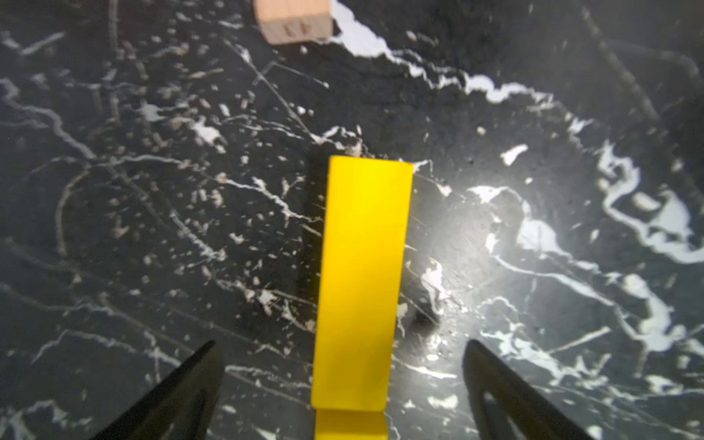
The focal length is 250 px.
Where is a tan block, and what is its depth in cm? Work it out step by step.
Position in the image: (294, 22)
Opposite edges: (256, 22), (333, 22)
Apparent span = 333 - 256 = 77 px
Real span ≈ 2.6 cm
Distance from the camera = focal length * real span / apparent span = 250 * 2.6 / 77 = 8.4 cm
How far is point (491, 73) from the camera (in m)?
0.10
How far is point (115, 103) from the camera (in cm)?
9.5
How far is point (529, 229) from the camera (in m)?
0.11
